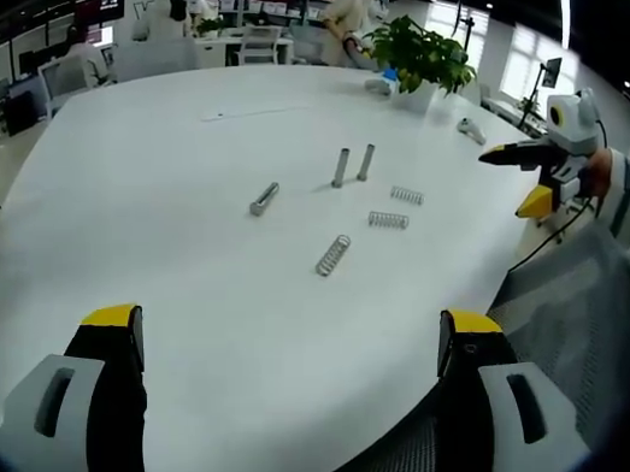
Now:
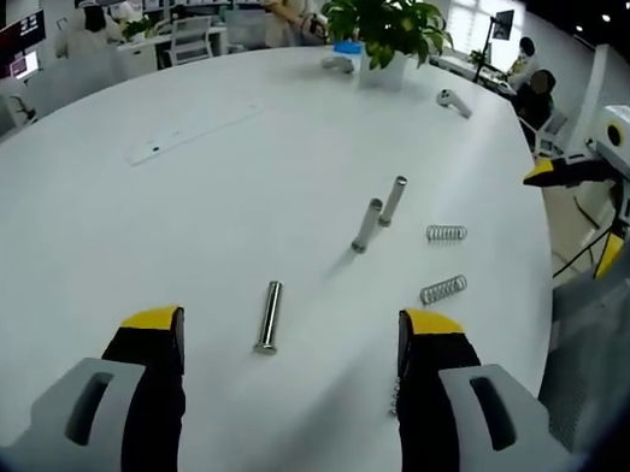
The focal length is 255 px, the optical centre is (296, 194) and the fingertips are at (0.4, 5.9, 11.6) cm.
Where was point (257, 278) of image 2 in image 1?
[264, 181]
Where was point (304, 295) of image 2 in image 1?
[289, 196]
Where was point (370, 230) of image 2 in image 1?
[344, 173]
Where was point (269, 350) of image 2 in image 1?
[260, 211]
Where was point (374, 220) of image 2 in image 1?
[344, 163]
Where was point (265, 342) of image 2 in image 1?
[260, 203]
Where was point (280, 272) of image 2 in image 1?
[280, 181]
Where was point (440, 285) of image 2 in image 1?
[388, 215]
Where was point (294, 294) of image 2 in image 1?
[283, 193]
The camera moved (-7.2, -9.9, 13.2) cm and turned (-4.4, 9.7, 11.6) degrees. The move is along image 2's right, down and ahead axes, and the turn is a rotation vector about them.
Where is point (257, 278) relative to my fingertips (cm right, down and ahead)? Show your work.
Same point in image 1: (264, 181)
Lens distortion: small
Without the rotation = (264, 181) rotated by (4.4, -9.7, -11.6) degrees = (215, 172)
Parallax in y = 172 - 278 = -106 px
Pixels from centre = 172 - 194 = -22 px
Depth = (focal length × move down - pixels from centre × move ahead) / parallax = (255 × (-9.9) - (-22) × 13.2) / (-106) = (-2524.5 - (-290.4)) / (-106) = -2234.1 / (-106) = 21.1 cm
Right of the camera ≈ -3.4 cm
Down from the camera ≈ 7.3 cm
Offset = (right, down, depth) - fingertips = (-3.4, 7.3, 21.1) - (0.4, 5.9, 11.6) = (-3.8, 1.4, 9.5) cm
Between the fingers? no
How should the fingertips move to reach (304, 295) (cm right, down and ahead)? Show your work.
Same point in image 1: (289, 196)
Lens distortion: small
Without the rotation = (289, 196) rotated by (4.4, -9.7, -11.6) degrees = (244, 182)
Parallax in y = 182 - 295 = -113 px
Pixels from centre = 182 - 194 = -12 px
Depth = (focal length × move down - pixels from centre × move ahead) / parallax = (255 × (-9.9) - (-12) × 13.2) / (-113) = (-2524.5 - (-158.4)) / (-113) = -2366.1 / (-113) = 20.9 cm
Right of the camera ≈ 0.6 cm
Down from the camera ≈ 8.8 cm
Offset = (right, down, depth) - fingertips = (0.6, 8.8, 20.9) - (0.4, 5.9, 11.6) = (0.2, 2.9, 9.3) cm
Between the fingers? no
